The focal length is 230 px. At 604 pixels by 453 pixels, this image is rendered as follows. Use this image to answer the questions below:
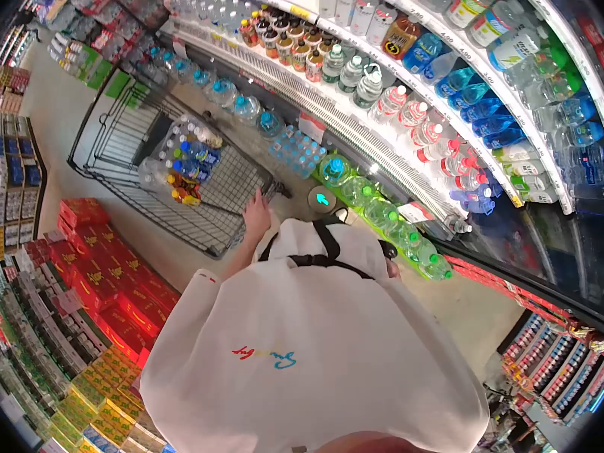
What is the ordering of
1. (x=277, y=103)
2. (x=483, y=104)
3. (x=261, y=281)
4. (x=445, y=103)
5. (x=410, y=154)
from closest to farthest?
(x=261, y=281)
(x=483, y=104)
(x=445, y=103)
(x=410, y=154)
(x=277, y=103)

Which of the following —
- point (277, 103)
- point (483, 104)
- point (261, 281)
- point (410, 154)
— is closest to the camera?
point (261, 281)

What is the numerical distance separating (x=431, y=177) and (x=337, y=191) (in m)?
0.573

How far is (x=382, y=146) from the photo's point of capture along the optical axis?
1.068m

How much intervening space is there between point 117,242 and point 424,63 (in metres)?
2.202

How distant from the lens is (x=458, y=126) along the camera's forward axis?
65.1cm

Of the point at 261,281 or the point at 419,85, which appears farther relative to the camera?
the point at 419,85

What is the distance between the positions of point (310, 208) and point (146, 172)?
996 mm

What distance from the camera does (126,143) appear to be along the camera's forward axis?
2.326ft

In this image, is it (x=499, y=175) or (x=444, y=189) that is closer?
(x=499, y=175)

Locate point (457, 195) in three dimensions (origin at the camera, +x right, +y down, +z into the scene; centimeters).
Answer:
(81.2, -14.9, 100.4)

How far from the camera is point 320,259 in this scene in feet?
1.594

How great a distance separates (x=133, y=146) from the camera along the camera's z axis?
0.751 meters

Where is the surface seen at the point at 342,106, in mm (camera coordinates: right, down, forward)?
(200, -580, 1006)

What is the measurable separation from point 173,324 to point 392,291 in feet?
1.168

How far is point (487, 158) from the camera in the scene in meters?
0.657

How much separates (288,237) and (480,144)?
792 millimetres

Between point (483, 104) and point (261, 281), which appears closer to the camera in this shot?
point (261, 281)

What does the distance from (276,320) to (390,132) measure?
1.036 metres

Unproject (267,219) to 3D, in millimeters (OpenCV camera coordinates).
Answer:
(-98, -19, 662)

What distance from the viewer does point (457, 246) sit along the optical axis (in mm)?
1128

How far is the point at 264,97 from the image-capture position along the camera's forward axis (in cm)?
120.4

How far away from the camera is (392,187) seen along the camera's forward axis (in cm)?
117.7
